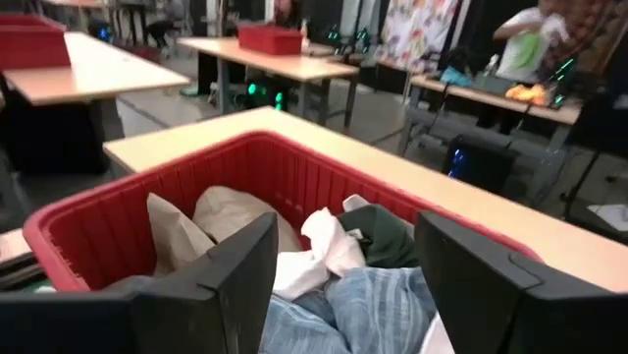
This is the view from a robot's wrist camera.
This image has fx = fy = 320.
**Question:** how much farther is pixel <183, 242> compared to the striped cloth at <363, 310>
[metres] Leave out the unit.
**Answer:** 0.17

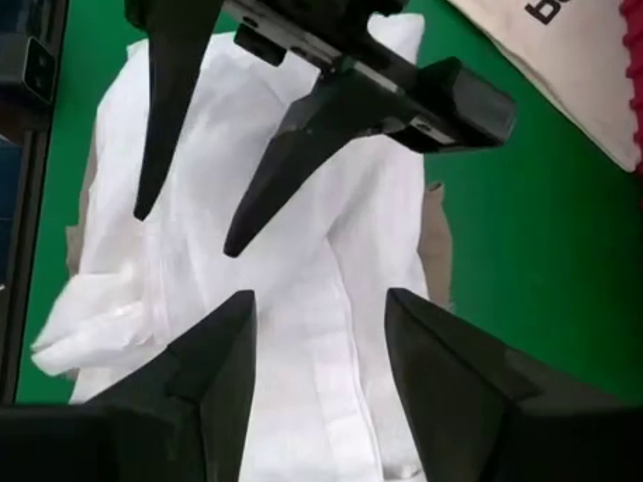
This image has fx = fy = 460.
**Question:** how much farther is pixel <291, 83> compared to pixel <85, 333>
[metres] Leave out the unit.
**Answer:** 0.05

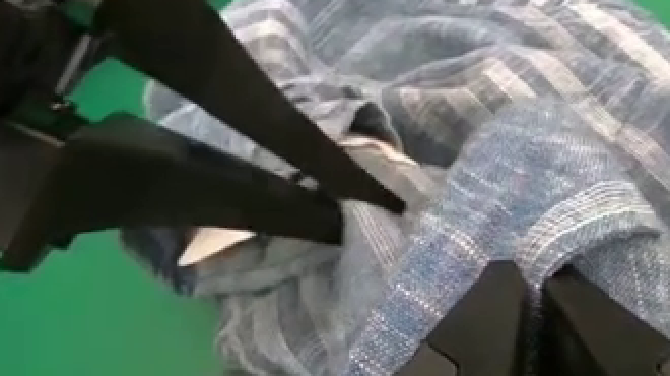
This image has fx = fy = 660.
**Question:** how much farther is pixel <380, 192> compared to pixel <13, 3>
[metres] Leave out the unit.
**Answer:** 0.05

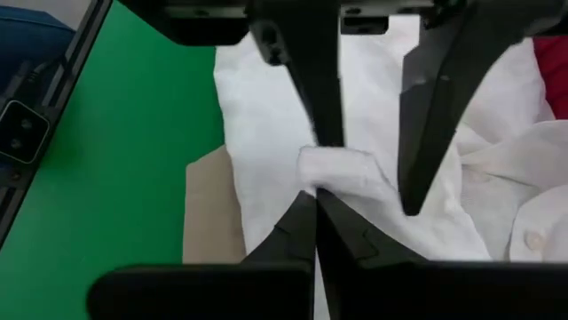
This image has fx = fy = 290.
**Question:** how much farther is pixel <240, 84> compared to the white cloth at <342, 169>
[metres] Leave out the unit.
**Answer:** 0.14

